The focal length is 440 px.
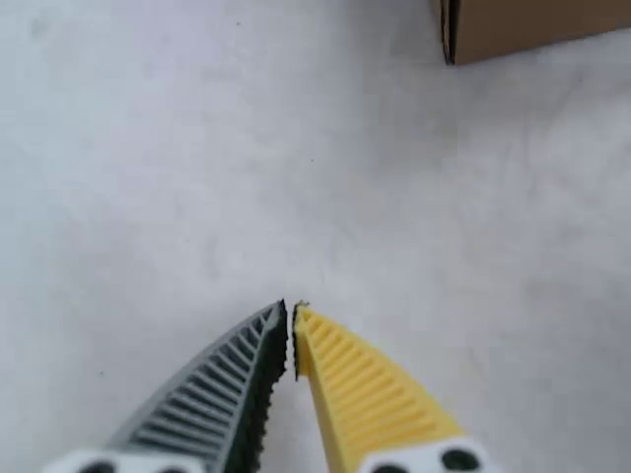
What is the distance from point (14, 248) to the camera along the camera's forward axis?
0.192m

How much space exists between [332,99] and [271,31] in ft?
0.148

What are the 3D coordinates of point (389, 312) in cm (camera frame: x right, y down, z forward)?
(2.5, 2.5, 15.0)

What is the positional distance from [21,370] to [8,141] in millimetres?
107

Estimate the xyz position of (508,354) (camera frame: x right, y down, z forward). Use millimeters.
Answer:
(59, 36, 138)

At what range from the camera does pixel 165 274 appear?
0.171 m

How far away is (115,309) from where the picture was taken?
6.88 inches

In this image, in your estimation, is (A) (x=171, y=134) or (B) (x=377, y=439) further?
(A) (x=171, y=134)

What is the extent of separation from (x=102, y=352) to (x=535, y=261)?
159 millimetres

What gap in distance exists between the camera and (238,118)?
18.3 cm

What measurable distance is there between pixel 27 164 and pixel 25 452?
0.122 metres

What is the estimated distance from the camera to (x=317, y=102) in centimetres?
17.5

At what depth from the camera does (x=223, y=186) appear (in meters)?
0.177

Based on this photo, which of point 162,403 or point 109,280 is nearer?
point 162,403

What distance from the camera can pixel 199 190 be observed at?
17.9 cm

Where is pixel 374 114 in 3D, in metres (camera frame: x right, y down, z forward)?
(0.022, -0.047, 0.168)

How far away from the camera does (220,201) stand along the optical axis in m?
0.176

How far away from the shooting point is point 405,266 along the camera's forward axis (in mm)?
153

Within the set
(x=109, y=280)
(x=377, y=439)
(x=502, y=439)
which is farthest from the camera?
(x=109, y=280)

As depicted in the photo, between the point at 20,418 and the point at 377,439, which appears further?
the point at 20,418

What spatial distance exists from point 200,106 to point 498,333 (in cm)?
14.5

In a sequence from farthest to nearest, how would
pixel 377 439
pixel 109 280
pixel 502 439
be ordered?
1. pixel 109 280
2. pixel 502 439
3. pixel 377 439

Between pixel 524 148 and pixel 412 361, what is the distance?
0.268 feet
